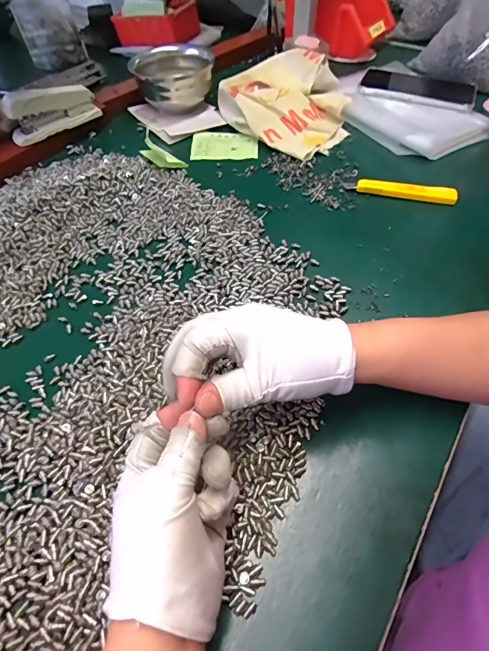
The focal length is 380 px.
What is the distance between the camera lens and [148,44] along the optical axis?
0.744 metres

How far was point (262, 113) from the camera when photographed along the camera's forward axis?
0.548 m

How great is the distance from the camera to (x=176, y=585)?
18.6 centimetres

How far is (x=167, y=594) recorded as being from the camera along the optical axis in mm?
182

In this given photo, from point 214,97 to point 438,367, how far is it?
574mm

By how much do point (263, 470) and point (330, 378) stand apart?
8.8 centimetres

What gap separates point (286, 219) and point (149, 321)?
0.202m

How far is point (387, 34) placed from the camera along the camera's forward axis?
765mm

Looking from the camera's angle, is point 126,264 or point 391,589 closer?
point 391,589

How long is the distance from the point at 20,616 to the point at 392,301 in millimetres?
376

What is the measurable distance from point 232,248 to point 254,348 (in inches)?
8.26

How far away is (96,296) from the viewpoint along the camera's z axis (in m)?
0.394

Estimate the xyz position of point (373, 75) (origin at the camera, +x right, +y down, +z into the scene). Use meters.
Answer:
(0.216, -0.420, 0.646)

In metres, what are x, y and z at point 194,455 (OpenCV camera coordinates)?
(-0.029, 0.075, 0.221)

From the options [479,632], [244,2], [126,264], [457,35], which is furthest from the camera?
[244,2]

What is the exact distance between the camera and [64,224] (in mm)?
450

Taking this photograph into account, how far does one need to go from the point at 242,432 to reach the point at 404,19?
85.7 cm

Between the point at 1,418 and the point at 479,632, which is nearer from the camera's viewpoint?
the point at 479,632

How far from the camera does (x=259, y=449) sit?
0.952ft

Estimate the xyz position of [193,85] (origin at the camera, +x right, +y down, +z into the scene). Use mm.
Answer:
(-77, -358, 574)

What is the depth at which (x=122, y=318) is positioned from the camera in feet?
1.221

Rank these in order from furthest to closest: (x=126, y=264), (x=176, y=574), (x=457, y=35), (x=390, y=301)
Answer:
(x=457, y=35) → (x=126, y=264) → (x=390, y=301) → (x=176, y=574)

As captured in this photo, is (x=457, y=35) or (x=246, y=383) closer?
(x=246, y=383)
